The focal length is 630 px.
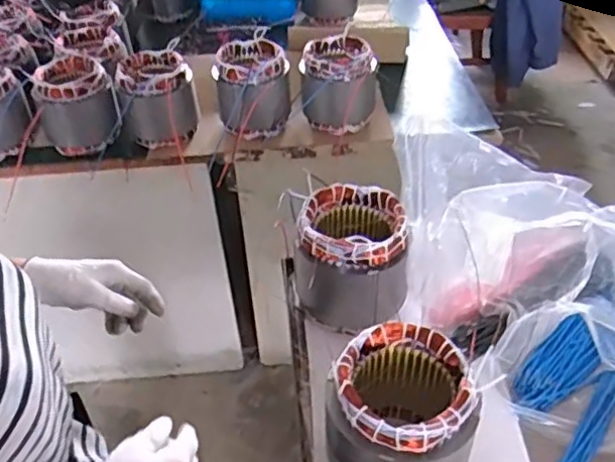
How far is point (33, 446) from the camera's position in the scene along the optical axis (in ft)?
1.649

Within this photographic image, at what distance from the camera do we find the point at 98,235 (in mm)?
1458

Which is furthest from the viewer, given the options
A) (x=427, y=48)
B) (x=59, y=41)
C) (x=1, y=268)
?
(x=427, y=48)

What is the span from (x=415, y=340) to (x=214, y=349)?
124.4 cm

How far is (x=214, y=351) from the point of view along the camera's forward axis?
1.850 meters

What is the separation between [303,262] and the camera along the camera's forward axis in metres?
0.857

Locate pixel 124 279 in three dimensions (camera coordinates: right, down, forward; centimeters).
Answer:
(-21.0, 5.6, 72.6)

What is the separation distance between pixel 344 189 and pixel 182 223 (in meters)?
0.702

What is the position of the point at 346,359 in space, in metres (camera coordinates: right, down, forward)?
(0.040, 0.133, 0.654)

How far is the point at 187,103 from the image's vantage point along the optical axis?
53.96 inches

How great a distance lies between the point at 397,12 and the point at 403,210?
1903 mm

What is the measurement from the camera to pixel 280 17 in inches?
72.91

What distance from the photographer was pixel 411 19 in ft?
8.203

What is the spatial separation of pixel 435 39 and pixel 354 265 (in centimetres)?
188.9

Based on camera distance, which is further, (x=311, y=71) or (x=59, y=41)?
(x=59, y=41)

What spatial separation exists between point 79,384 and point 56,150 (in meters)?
0.797

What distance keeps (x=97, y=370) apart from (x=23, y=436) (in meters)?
1.447

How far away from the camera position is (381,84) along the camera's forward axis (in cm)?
158.5

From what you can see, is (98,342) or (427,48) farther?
(427,48)

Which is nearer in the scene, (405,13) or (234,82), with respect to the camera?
(234,82)

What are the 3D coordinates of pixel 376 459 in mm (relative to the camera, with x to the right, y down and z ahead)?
(68, 224, 621)

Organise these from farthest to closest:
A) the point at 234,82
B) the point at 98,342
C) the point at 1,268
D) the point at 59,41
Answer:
the point at 98,342 → the point at 59,41 → the point at 234,82 → the point at 1,268

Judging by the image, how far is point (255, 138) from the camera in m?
1.383
